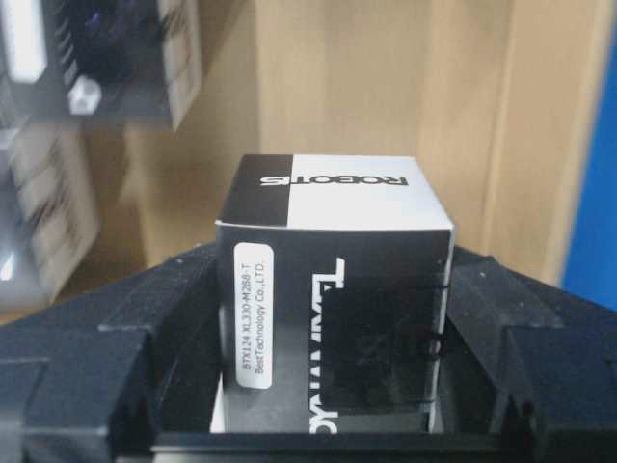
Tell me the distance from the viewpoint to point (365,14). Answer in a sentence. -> The depth of point (365,14) is 22.0 centimetres.
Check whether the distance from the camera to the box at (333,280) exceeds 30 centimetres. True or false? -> false
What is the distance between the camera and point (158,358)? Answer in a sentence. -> The camera is separated from point (158,358) by 10.3 centimetres.
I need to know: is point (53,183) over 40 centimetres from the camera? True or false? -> false
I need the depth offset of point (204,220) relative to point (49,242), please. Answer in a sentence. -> Point (204,220) is more remote from the camera than point (49,242) by 4.9 centimetres.
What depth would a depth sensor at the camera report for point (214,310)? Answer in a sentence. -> In this image, the depth of point (214,310) is roughly 13.8 centimetres.
